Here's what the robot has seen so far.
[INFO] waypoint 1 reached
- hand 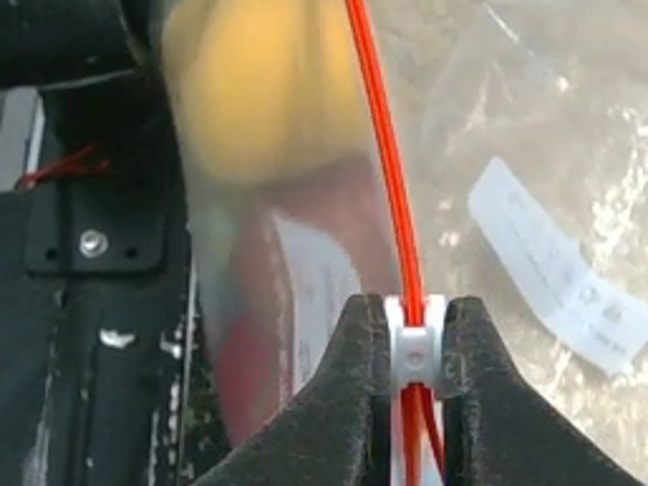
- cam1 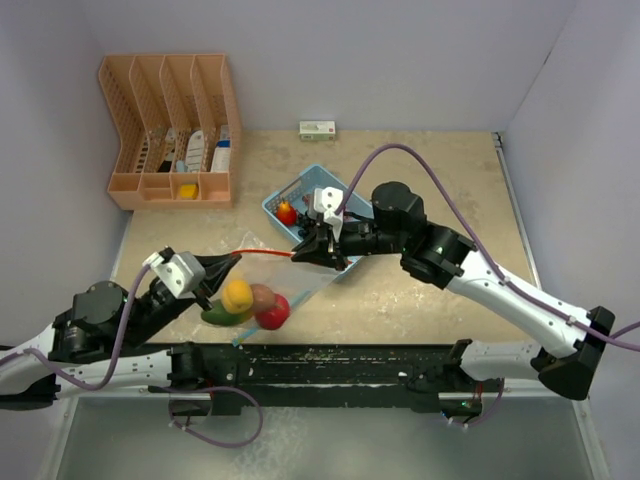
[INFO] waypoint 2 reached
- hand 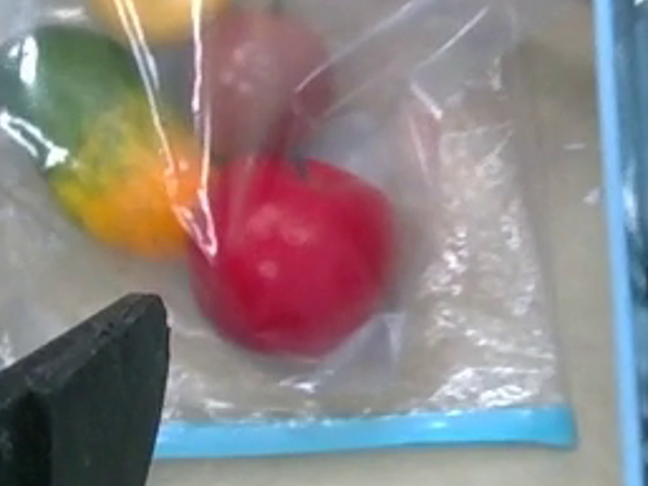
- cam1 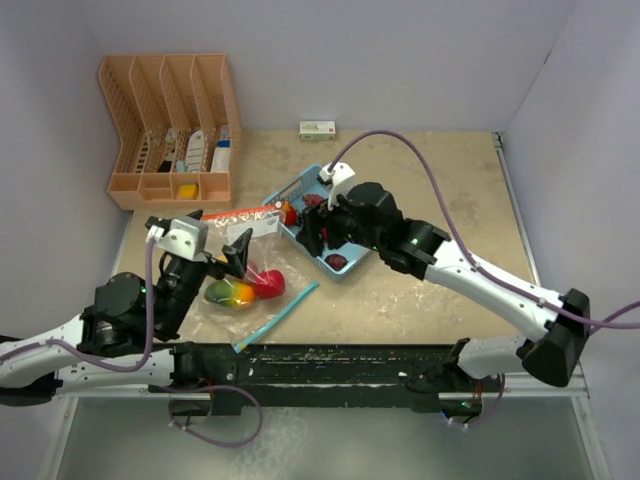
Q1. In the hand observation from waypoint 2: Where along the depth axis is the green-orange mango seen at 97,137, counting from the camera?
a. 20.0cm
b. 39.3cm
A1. b. 39.3cm

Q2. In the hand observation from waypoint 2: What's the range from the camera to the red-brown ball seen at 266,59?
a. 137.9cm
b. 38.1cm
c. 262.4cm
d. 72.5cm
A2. b. 38.1cm

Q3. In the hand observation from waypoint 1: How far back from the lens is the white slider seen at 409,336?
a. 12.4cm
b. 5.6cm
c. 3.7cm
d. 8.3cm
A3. a. 12.4cm

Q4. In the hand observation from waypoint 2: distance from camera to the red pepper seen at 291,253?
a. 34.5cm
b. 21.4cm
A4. a. 34.5cm

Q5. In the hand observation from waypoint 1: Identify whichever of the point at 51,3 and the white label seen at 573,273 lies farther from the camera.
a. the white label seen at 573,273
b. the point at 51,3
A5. a. the white label seen at 573,273

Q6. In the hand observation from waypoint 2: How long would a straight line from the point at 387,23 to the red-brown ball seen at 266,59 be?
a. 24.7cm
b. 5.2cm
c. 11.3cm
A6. b. 5.2cm

